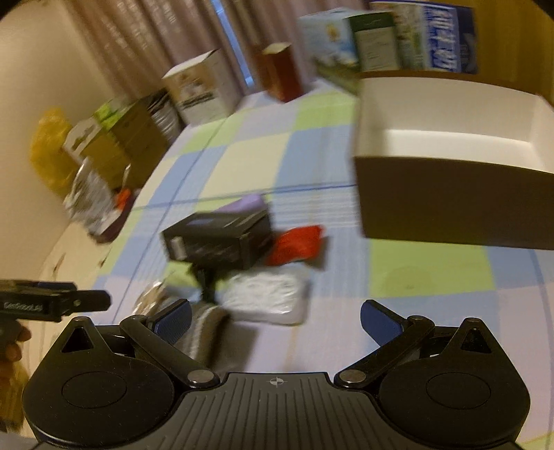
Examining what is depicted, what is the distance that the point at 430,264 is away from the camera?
253 millimetres

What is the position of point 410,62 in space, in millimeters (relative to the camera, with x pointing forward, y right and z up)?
(487, 350, 460)

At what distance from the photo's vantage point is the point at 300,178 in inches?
16.09

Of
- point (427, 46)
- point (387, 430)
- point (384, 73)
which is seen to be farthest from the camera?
point (427, 46)

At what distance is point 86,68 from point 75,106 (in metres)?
0.355

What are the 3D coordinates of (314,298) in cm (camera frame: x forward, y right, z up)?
(27.8, 4.2, -6.5)

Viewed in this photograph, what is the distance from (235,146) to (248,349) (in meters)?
0.429

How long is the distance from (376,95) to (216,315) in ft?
1.342

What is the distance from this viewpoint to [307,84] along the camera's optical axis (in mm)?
642

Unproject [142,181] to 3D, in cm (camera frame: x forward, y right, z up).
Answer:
(118.8, -68.6, 29.9)

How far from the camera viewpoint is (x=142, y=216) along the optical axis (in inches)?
19.67

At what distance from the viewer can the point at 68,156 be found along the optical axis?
3.569 feet

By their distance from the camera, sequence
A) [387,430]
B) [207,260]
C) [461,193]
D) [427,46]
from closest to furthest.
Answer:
[387,430] → [461,193] → [207,260] → [427,46]

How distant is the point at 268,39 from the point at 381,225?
144.7 centimetres

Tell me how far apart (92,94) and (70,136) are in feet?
2.208

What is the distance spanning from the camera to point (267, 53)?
0.490 metres

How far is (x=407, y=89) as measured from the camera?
0.333 meters

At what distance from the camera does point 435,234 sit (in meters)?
0.255

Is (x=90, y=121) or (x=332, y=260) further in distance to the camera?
(x=90, y=121)

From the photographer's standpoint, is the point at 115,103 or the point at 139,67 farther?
the point at 139,67

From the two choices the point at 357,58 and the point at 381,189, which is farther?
the point at 357,58

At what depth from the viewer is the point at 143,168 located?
1.191 metres

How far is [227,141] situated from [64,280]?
1.144 m
